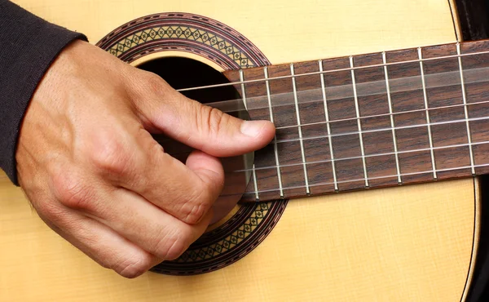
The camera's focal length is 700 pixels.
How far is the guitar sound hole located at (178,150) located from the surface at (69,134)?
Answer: Roughly 7.0 centimetres.
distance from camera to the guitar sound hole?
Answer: 37.1 centimetres.
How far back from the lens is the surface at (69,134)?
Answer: Depth: 31.8 centimetres.
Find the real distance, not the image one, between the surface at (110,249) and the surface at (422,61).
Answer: Approximately 18.0 centimetres.
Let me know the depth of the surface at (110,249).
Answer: About 33.3 centimetres from the camera.
